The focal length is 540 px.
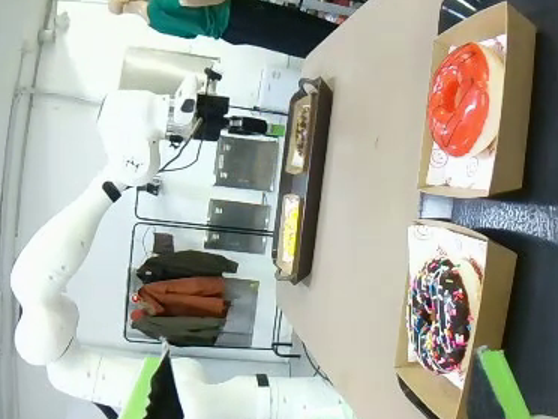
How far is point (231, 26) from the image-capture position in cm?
289.8

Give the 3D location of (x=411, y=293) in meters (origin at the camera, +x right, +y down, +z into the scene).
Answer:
(0.115, 0.073, 0.460)

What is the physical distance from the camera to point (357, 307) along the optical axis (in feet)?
2.34

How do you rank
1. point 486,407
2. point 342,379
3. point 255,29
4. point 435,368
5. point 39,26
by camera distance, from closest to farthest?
point 486,407 → point 435,368 → point 342,379 → point 255,29 → point 39,26

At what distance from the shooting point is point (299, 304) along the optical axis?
40.93 inches

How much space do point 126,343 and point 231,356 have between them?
36.72 inches

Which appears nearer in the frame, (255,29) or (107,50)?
(255,29)

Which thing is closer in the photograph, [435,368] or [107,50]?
[435,368]

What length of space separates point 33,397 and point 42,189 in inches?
71.84

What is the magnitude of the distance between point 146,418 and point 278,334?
461.7cm

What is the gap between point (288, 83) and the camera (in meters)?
4.61

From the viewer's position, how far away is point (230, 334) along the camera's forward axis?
457.3 cm

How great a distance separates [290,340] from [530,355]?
14.441 ft

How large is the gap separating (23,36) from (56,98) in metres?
0.64

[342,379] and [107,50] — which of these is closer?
[342,379]

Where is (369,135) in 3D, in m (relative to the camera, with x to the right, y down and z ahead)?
(0.125, -0.102, 0.743)

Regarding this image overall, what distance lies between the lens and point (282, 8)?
2.97m

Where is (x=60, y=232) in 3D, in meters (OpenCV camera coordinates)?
(-0.417, 0.042, 0.981)

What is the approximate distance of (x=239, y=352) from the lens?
14.977ft

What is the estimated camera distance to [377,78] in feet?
2.40

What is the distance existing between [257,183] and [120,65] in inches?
61.74

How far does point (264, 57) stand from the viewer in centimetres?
456.3

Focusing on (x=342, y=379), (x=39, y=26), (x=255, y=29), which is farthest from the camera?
(x=39, y=26)
